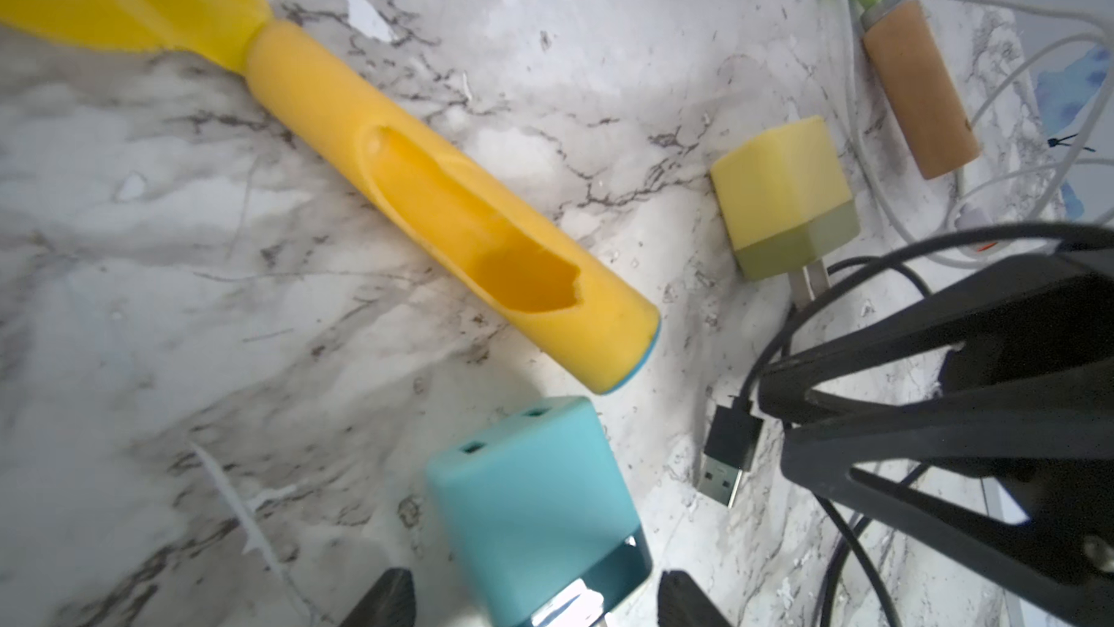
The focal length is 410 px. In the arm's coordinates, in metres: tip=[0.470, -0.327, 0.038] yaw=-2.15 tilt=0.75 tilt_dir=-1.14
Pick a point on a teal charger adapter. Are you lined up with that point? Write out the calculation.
Teal charger adapter: pixel (533, 519)
Where the gripper would land if it went straight down: (532, 585)
Offset right in the picture ~ -0.004 m
Offset up in the picture ~ 0.015 m
Picture right, in the arm's axes = (cos(yaw), sin(yaw)) = (cos(-2.15), sin(-2.15)) = (-0.547, -0.837)
Picture up, in the arm's axes = (-sin(yaw), cos(yaw)) = (0.837, -0.547)
Move = offset right * picture right + offset up * picture up = -0.004 * (-0.547, -0.837) + 0.015 * (0.837, -0.547) = (0.015, -0.005) m
Target = tip + move = (0.470, -0.327) + (0.015, -0.005) = (0.485, -0.332) m
Distance to move = sqrt(0.015**2 + (-0.005)**2) = 0.016 m
Lined up (within 0.02 m)? 0.016 < 0.02, so yes
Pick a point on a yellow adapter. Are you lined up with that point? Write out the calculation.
Yellow adapter: pixel (781, 194)
Where the gripper would land if it went straight down: (532, 585)
Offset right in the picture ~ 0.089 m
Offset up in the picture ~ 0.106 m
Picture right, in the arm's axes = (cos(yaw), sin(yaw)) = (cos(-2.15), sin(-2.15)) = (-0.547, -0.837)
Picture up, in the arm's axes = (-sin(yaw), cos(yaw)) = (0.837, -0.547)
Move = offset right * picture right + offset up * picture up = 0.089 * (-0.547, -0.837) + 0.106 * (0.837, -0.547) = (0.040, -0.132) m
Target = tip + move = (0.470, -0.327) + (0.040, -0.132) = (0.510, -0.459) m
Distance to move = sqrt(0.040**2 + (-0.132)**2) = 0.138 m
Lined up (within 0.02 m)? 0.138 >= 0.02, so no
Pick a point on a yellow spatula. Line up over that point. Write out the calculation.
Yellow spatula: pixel (447, 201)
Where the gripper would land if it went straight down: (532, 585)
Offset right in the picture ~ -0.024 m
Offset up in the picture ~ 0.080 m
Picture right, in the arm's axes = (cos(yaw), sin(yaw)) = (cos(-2.15), sin(-2.15)) = (-0.547, -0.837)
Picture up, in the arm's axes = (-sin(yaw), cos(yaw)) = (0.837, -0.547)
Move = offset right * picture right + offset up * picture up = -0.024 * (-0.547, -0.837) + 0.080 * (0.837, -0.547) = (0.080, -0.024) m
Target = tip + move = (0.470, -0.327) + (0.080, -0.024) = (0.550, -0.351) m
Distance to move = sqrt(0.080**2 + (-0.024)**2) = 0.084 m
Lined up before moving (within 0.02 m)? 0.084 >= 0.02, so no
